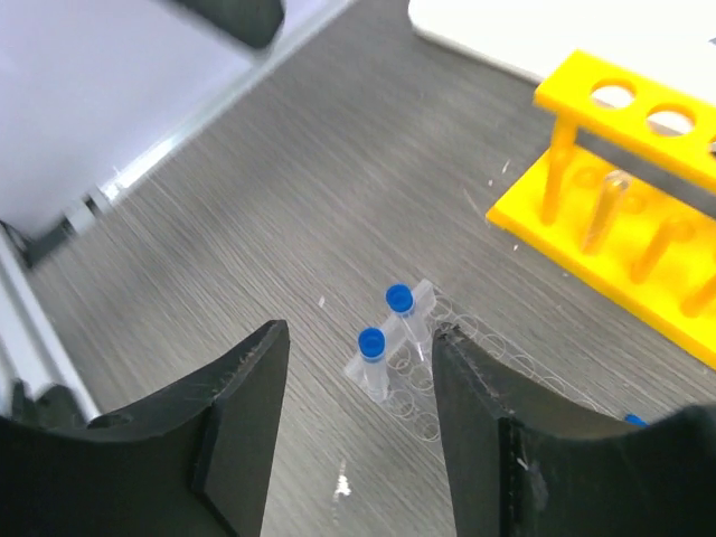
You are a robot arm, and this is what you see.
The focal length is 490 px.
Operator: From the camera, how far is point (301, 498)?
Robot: 289 mm
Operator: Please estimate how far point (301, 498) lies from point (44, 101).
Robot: 407 mm
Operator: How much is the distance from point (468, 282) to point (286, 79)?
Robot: 263 mm
